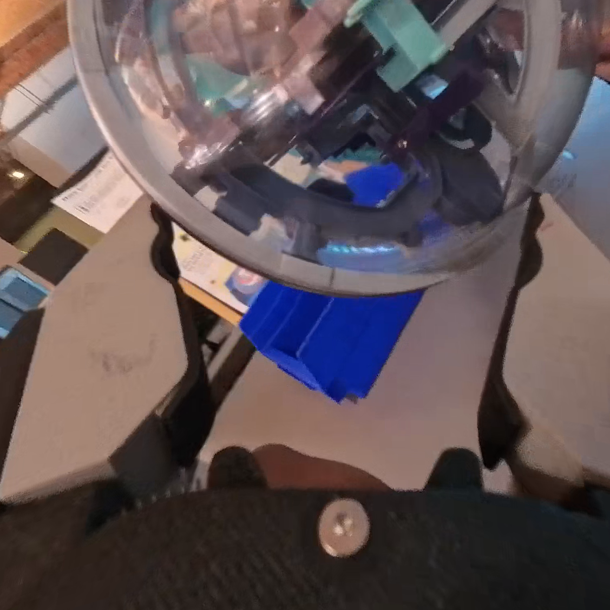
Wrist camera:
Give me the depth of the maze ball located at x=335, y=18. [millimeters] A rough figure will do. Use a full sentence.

Seen from the camera, the maze ball located at x=335, y=18 lies at a depth of 80 millimetres.

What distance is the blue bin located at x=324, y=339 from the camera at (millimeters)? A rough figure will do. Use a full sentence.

By my estimate, the blue bin located at x=324, y=339 is 449 millimetres from the camera.

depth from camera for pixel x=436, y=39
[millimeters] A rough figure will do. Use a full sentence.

Seen from the camera, pixel x=436, y=39 lies at a depth of 81 millimetres.

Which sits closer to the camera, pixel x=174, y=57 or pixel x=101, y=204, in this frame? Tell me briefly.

Depth-wise, of pixel x=174, y=57 and pixel x=101, y=204, the nearer is pixel x=174, y=57.

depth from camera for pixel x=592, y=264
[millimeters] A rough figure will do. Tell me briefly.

The camera depth at pixel x=592, y=264 is 89 millimetres.

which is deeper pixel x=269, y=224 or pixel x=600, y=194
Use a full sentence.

Between pixel x=269, y=224 and pixel x=600, y=194, the one lying at greater depth is pixel x=600, y=194.

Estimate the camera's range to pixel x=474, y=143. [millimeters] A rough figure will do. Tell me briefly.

The distance between the lens and pixel x=474, y=143 is 96 millimetres.

